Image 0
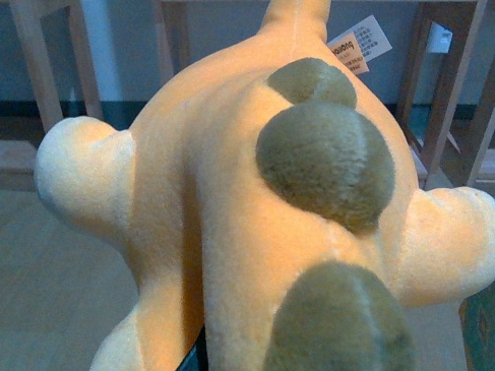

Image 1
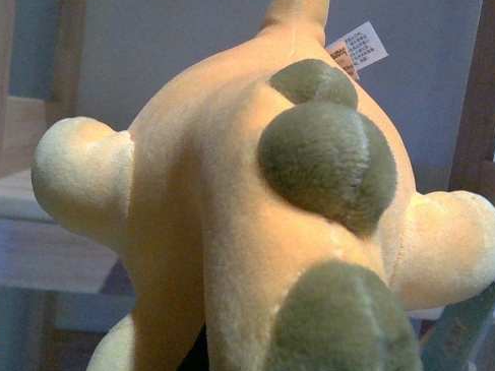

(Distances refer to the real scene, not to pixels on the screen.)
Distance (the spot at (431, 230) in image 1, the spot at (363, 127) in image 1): 9.3 cm
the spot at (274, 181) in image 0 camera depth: 6.7 cm
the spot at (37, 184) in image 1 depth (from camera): 14.3 cm
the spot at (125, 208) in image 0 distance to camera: 13.1 cm
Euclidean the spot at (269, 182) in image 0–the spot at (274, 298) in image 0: 1.9 cm
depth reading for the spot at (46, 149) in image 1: 14.5 cm
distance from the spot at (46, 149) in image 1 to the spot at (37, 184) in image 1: 1.3 cm
